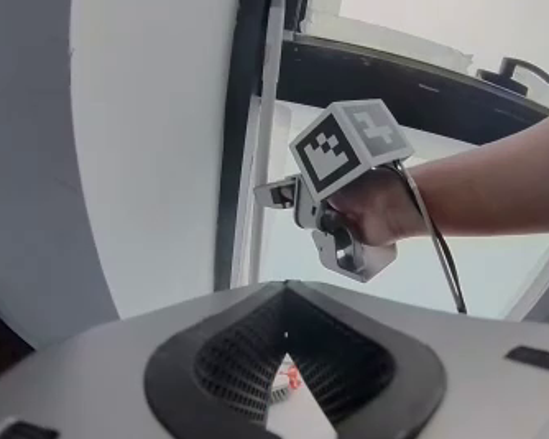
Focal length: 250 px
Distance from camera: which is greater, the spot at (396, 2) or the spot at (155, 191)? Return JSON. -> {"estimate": "spot at (396, 2)"}
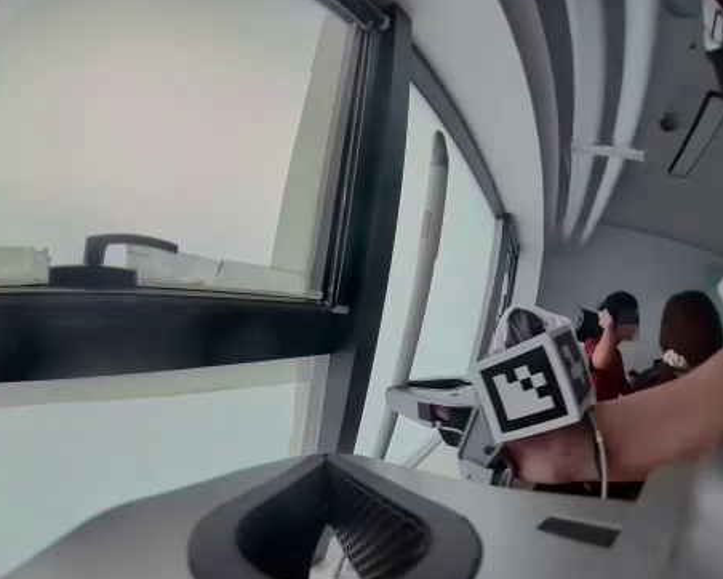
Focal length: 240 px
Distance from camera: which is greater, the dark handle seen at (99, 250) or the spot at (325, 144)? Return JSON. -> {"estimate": "spot at (325, 144)"}
